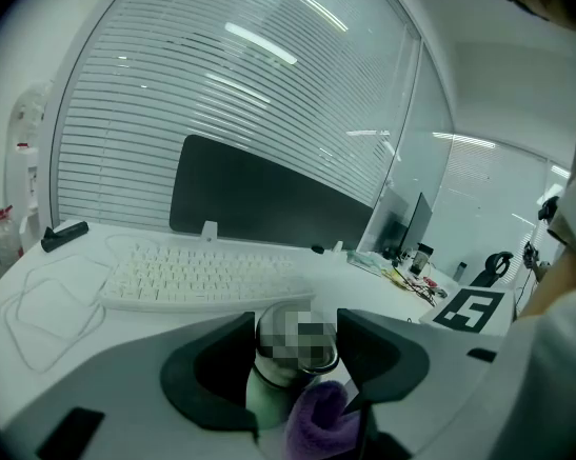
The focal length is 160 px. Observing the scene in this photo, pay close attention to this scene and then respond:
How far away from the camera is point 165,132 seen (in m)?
0.303

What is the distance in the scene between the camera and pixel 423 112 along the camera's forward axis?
738mm

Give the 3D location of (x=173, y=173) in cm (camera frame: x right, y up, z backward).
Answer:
(-29.1, 14.6, -34.8)

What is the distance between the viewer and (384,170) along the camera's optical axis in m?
0.737

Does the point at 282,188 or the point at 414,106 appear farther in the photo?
the point at 414,106

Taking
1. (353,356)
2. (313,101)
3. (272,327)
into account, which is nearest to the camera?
(353,356)

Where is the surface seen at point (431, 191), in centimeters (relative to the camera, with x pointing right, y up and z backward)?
(138.4, 39.8, -119.8)

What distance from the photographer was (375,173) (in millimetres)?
709

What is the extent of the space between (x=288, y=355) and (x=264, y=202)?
421 millimetres

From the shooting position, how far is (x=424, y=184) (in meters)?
1.072

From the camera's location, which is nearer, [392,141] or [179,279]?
[179,279]

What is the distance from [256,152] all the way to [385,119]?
2.192 ft

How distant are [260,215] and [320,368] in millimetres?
436

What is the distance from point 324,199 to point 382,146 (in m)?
0.465

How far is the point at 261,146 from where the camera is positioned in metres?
0.434

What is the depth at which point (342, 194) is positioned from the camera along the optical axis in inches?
23.10

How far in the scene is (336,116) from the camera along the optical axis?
49.7 cm
